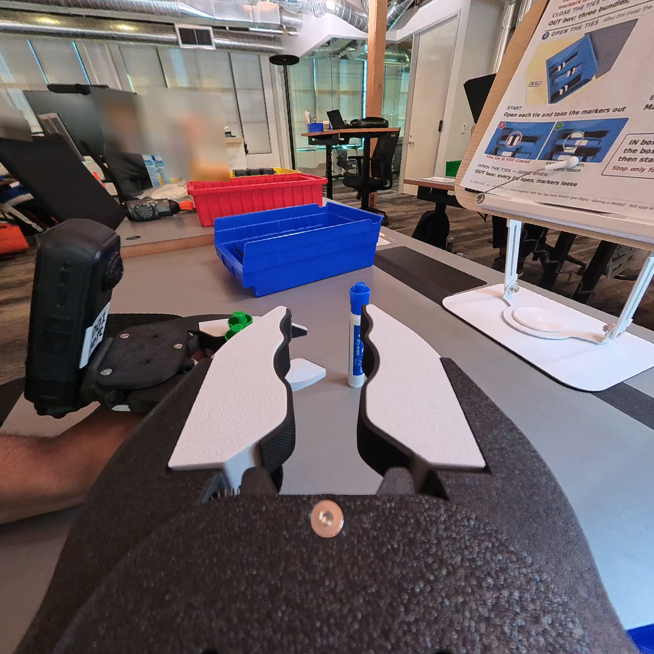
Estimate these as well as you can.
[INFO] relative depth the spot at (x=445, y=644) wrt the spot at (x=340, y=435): -22 cm
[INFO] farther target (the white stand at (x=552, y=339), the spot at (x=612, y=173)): The white stand at (x=552, y=339)
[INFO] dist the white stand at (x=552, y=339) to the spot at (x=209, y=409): 43 cm
